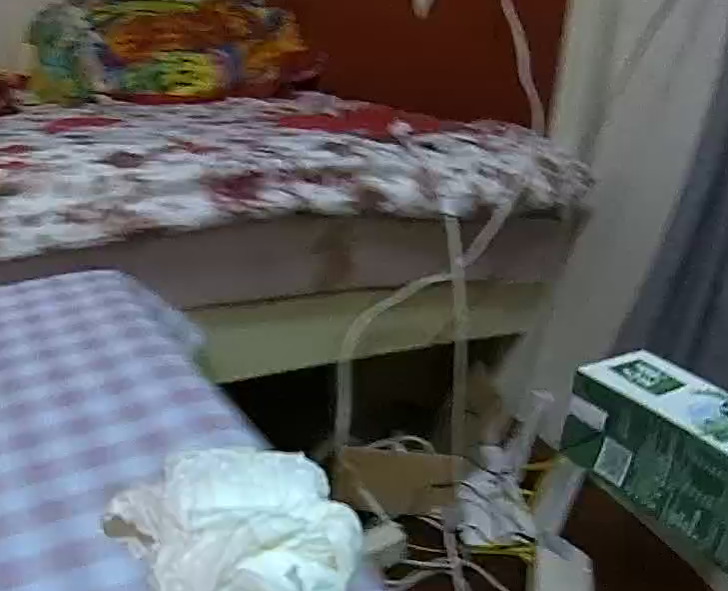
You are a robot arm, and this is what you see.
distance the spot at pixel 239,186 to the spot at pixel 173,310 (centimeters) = 14
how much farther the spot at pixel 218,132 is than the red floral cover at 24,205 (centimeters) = 30
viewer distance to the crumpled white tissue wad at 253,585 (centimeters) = 9
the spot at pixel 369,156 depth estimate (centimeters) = 69
